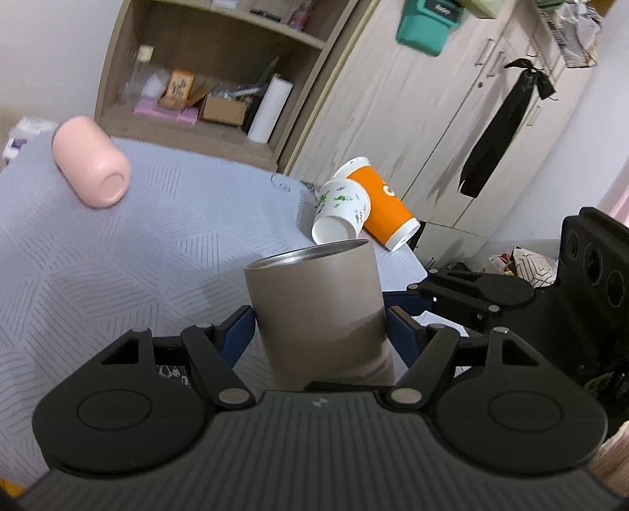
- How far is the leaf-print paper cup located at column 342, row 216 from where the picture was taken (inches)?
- 12.8 in
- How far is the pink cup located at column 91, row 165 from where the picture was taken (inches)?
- 7.5 in
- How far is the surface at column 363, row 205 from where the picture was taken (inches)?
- 14.5 in
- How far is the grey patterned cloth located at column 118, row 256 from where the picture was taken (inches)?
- 8.1 in
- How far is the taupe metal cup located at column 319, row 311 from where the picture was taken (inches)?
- 5.1 in
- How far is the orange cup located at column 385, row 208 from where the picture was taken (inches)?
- 16.0 in
